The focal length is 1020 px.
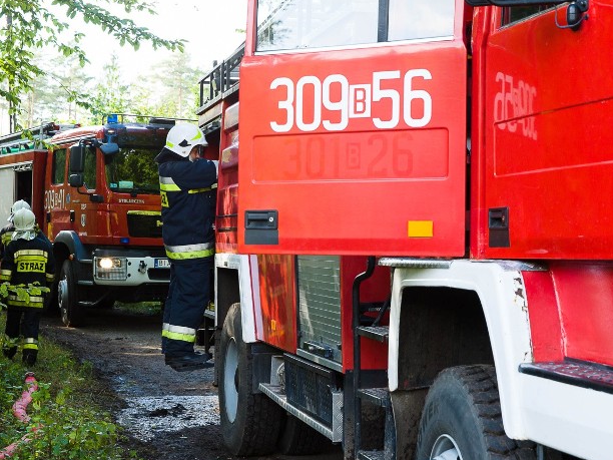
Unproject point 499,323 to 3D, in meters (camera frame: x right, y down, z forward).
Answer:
(0.55, 0.26, 2.89)

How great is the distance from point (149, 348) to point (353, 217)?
899 centimetres

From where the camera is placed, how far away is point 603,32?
8.74ft

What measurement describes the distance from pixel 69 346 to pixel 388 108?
30.5ft

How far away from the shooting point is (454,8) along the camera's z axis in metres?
3.50

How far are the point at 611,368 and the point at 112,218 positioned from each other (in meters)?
11.6

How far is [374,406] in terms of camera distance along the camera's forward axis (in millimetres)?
4271

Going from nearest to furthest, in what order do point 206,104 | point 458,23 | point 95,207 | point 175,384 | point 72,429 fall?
point 458,23
point 72,429
point 206,104
point 175,384
point 95,207

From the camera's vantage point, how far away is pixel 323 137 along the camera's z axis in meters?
3.69

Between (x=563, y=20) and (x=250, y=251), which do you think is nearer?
(x=563, y=20)

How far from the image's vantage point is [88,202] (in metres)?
13.9

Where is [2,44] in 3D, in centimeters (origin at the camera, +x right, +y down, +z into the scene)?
(-274, -167, 912)

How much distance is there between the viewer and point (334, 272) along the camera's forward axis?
4645mm

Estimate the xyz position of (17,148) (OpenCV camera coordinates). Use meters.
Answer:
(-4.90, -1.38, 17.19)

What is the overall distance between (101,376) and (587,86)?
26.1 ft

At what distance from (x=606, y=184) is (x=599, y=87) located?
0.26 m

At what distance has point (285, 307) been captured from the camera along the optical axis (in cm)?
549

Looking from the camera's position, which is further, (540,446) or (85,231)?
(85,231)

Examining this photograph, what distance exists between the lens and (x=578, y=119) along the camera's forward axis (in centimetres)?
278

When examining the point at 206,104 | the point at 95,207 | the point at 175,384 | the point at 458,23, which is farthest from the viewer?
the point at 95,207

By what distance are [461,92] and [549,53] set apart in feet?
1.75

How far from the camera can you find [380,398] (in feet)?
13.1

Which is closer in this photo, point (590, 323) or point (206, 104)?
point (590, 323)
